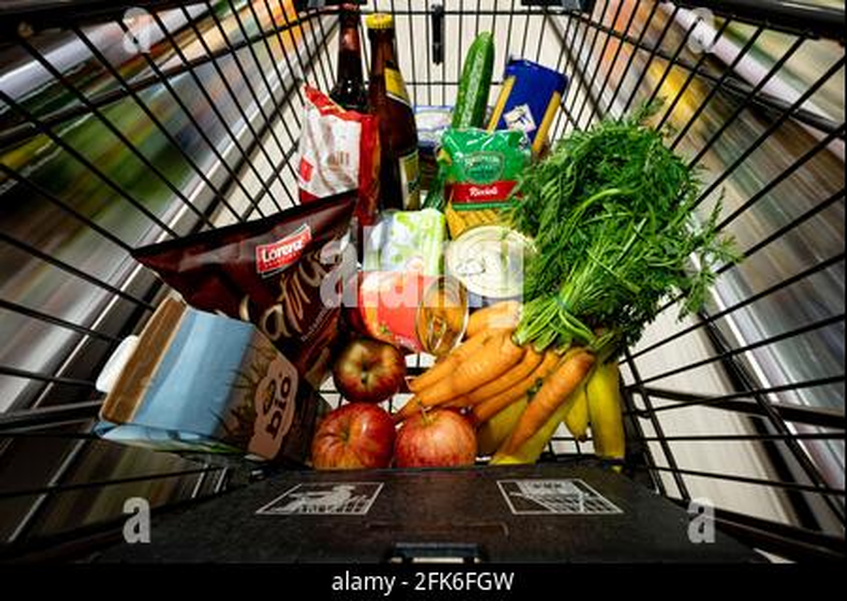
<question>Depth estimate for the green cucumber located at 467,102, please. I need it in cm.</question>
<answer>67.6 centimeters</answer>
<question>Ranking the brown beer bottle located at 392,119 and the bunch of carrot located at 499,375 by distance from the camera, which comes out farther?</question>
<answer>The brown beer bottle</answer>
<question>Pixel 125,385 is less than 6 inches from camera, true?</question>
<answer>No</answer>
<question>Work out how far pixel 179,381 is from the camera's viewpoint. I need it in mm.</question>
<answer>339 millimeters</answer>
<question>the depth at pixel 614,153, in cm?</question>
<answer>47.5 centimeters</answer>
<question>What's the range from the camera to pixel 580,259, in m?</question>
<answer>0.491 meters</answer>
